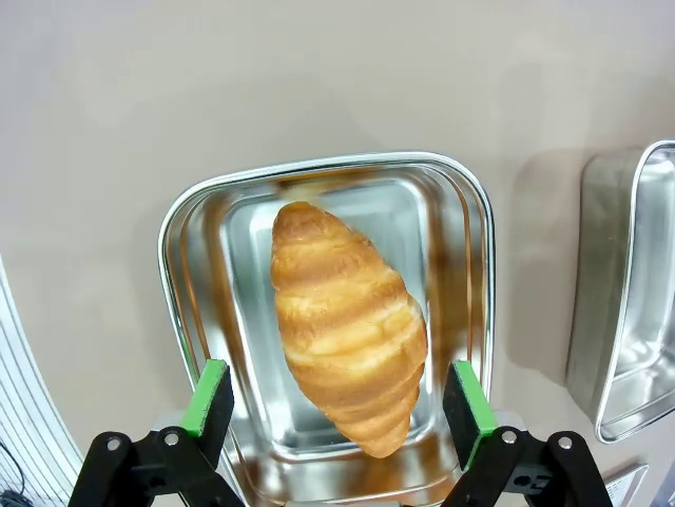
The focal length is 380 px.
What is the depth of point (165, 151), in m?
0.18
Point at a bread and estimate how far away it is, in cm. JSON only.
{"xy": [352, 330], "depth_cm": 15.6}
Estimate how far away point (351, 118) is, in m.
0.18
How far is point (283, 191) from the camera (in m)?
0.18
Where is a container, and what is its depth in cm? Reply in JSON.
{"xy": [420, 206], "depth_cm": 18.3}
